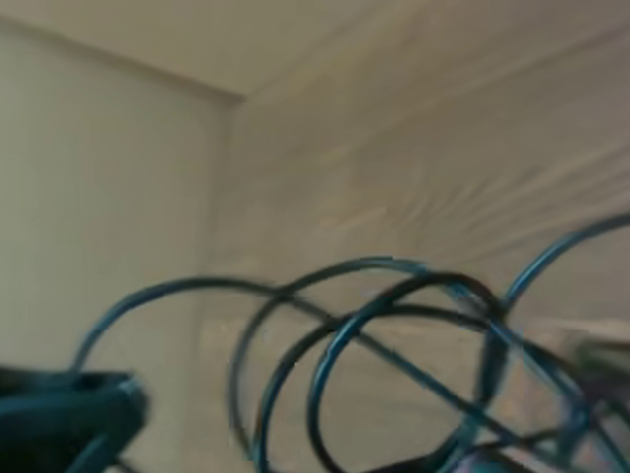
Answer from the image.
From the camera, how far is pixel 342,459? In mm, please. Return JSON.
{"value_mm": 682}

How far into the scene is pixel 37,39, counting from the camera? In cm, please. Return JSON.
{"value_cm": 99.4}

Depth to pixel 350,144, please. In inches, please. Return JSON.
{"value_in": 31.1}

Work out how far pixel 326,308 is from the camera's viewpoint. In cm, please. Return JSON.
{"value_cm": 76.8}

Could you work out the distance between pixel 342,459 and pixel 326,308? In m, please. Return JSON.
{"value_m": 0.167}

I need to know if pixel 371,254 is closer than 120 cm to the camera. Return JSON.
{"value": true}

